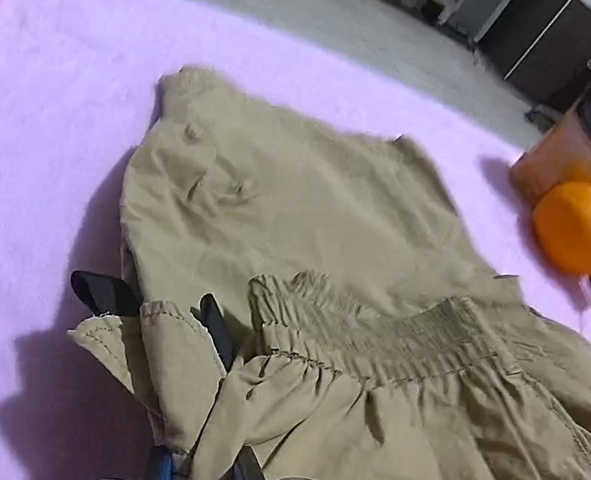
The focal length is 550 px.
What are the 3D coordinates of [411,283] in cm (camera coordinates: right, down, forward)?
(7.5, 2.6, 34.5)

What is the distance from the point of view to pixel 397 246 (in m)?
0.369

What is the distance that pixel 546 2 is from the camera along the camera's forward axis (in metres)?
2.041

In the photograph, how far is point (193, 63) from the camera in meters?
0.431

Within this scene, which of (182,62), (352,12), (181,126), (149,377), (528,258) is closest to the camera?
(149,377)

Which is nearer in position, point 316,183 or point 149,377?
point 149,377

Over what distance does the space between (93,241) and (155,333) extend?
117 millimetres

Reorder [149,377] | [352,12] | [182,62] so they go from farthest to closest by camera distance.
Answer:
1. [352,12]
2. [182,62]
3. [149,377]

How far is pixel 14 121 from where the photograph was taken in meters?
0.297

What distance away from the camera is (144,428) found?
0.219 metres

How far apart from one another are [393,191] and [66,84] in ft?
0.808

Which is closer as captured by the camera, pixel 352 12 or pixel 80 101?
pixel 80 101

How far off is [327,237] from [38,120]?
193 mm

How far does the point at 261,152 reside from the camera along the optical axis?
1.172ft

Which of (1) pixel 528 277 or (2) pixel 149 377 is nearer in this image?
(2) pixel 149 377

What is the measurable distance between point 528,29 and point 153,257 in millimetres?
2383

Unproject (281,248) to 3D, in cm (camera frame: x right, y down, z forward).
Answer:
(-0.8, 0.5, 30.9)

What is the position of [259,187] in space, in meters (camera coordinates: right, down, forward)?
(-0.021, -0.032, 0.333)

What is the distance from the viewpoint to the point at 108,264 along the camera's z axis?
265mm

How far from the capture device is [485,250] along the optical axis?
0.474 meters

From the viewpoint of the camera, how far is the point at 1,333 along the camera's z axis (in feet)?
0.698

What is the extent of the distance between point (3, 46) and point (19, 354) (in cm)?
24.8

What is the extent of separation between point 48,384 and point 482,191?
0.472m
